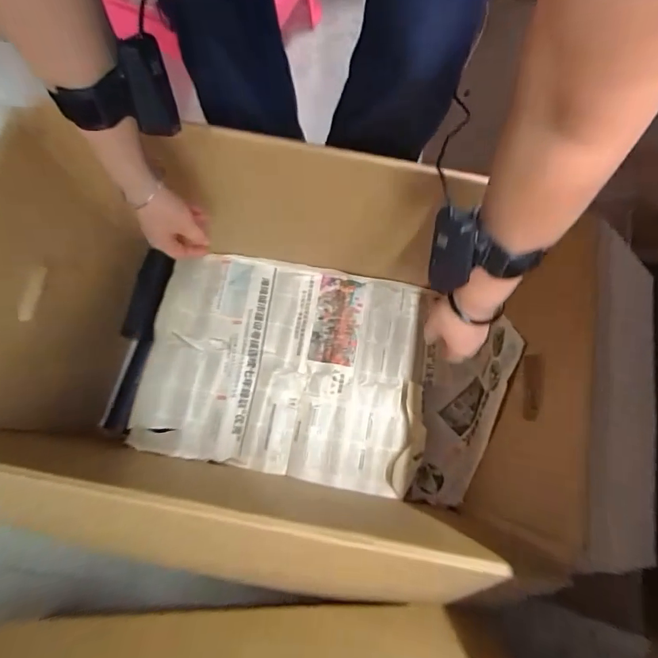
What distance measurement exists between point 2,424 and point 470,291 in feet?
1.966

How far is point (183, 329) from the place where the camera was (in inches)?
28.05

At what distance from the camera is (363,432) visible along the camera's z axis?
28.47 inches

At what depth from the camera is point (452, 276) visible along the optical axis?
14.67 inches

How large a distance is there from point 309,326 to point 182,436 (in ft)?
0.914

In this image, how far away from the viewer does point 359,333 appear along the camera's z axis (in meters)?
0.764

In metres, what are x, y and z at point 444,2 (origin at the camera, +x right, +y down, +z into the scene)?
(0.110, -0.312, 0.408)

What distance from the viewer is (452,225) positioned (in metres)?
0.329

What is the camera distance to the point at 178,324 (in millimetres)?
714

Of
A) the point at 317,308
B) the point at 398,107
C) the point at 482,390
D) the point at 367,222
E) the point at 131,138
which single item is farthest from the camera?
the point at 317,308

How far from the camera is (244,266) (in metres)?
0.788

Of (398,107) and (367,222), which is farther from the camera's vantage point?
(367,222)

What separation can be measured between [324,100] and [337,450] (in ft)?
2.712

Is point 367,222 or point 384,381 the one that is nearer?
point 367,222

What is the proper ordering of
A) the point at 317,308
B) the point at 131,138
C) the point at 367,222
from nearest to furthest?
the point at 131,138 → the point at 367,222 → the point at 317,308

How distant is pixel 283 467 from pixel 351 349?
234 mm

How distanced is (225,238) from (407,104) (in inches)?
13.70

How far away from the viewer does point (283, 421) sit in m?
0.732

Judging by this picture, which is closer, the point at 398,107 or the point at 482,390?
the point at 398,107

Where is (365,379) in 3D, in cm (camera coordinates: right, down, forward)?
(6.3, 8.8, 74.2)

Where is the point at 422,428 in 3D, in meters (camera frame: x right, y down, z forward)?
(0.154, 0.163, 0.703)

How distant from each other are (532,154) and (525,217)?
0.138 ft

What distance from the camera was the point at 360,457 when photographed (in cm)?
71.3
